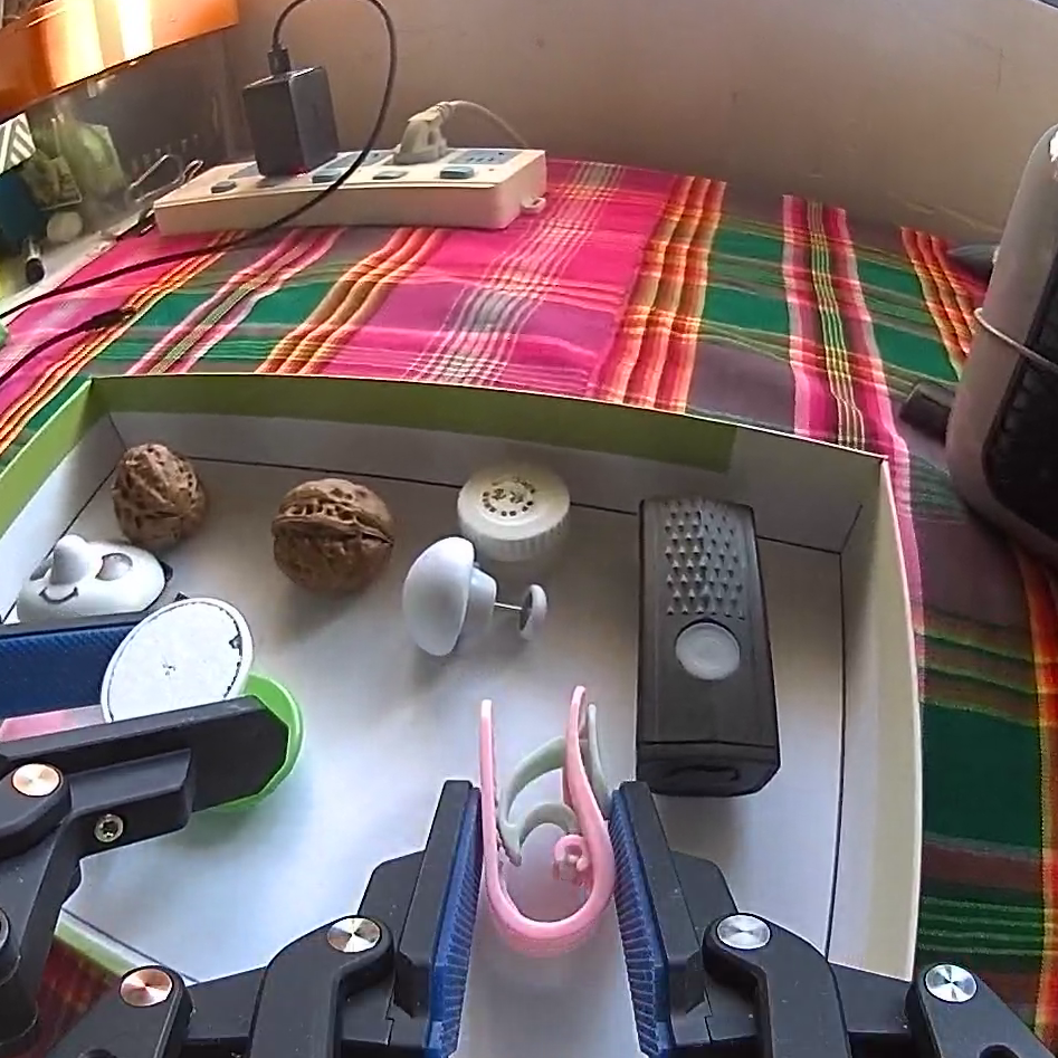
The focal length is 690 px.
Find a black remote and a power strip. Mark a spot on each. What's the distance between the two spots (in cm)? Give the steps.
Black remote: pixel (707, 709), depth ≈ 12.3 cm
Power strip: pixel (472, 186), depth ≈ 28.9 cm
Offset in the image plane ≈ 24.4 cm
Depth offset = 28.9 - 12.3 = 16.6 cm
Distance = sqrt(offset in the image plane^2 + depth offset^2) = sqrt(24.4^2 + 16.6^2) = 29.5 cm
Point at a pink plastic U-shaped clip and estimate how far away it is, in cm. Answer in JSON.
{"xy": [533, 936], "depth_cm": 10.3}
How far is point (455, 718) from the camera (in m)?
0.15
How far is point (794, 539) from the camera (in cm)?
16.9
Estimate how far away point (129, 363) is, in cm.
25.2
